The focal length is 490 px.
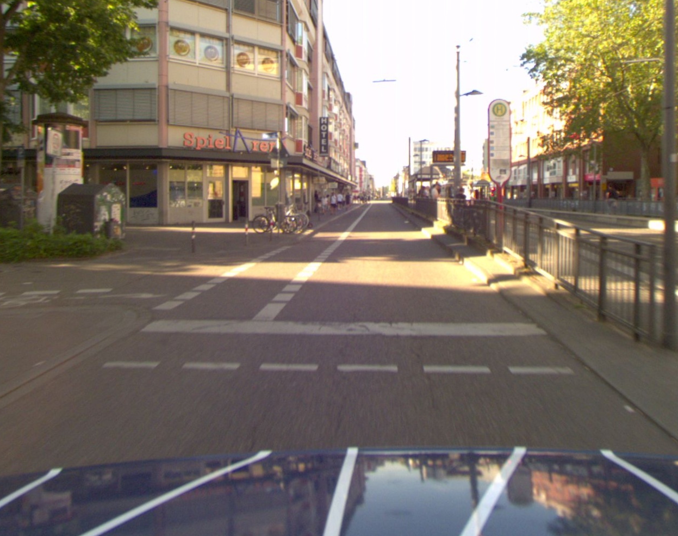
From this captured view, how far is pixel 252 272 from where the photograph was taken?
10.8 m

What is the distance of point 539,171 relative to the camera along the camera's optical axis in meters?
67.4

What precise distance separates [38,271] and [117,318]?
536 centimetres

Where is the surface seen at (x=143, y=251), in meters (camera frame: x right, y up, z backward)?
(-5.53, 0.51, -14.31)

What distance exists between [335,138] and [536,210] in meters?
24.5

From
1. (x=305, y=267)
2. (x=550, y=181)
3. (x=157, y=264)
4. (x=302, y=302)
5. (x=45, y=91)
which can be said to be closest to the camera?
(x=302, y=302)

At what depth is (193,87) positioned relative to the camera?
23320 mm

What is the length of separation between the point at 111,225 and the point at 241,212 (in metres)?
14.4

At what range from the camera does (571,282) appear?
24.3 feet

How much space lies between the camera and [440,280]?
9.00 meters

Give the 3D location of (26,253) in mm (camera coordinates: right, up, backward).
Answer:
(-7032, 375, -11438)

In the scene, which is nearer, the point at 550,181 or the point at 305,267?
the point at 305,267

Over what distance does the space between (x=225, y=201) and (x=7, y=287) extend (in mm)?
16673

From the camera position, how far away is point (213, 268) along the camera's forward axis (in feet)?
37.4

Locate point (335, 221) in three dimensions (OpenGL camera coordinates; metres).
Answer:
(-0.22, 2.95, -30.58)

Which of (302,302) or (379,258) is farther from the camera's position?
(379,258)

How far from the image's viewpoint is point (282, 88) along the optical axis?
26524mm

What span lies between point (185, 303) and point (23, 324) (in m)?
2.06

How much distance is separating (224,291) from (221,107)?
18.2 meters

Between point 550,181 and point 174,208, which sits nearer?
point 174,208

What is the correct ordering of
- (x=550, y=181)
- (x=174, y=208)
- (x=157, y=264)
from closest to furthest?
(x=157, y=264)
(x=174, y=208)
(x=550, y=181)

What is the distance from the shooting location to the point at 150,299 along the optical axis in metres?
8.04

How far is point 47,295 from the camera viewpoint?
27.8 ft
